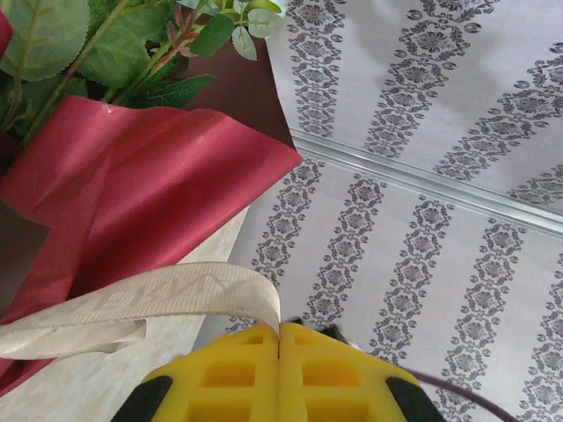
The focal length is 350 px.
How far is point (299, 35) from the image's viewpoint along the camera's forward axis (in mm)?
430

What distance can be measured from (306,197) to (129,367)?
44.5 cm

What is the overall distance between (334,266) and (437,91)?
14.53 inches

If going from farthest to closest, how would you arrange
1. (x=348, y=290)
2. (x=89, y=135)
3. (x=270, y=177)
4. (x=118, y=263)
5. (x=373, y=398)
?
(x=348, y=290) > (x=270, y=177) > (x=118, y=263) > (x=89, y=135) > (x=373, y=398)

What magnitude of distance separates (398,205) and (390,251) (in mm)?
93

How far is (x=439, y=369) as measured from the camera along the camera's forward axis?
0.625 meters

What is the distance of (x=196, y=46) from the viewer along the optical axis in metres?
0.209

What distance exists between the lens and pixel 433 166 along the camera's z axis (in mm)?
641

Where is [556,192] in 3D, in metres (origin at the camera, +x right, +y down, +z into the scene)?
(0.461, -0.036, 0.561)

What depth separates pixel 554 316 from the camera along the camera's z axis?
2.032ft

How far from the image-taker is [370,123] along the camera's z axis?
57.9 cm

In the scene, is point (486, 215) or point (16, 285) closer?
point (16, 285)

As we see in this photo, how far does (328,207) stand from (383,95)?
0.271 m

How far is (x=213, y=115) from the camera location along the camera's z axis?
0.191m

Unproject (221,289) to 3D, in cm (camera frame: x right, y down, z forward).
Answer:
(-1.4, 2.0, 9.1)

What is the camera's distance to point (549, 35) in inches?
12.19

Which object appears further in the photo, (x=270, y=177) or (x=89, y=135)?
(x=270, y=177)
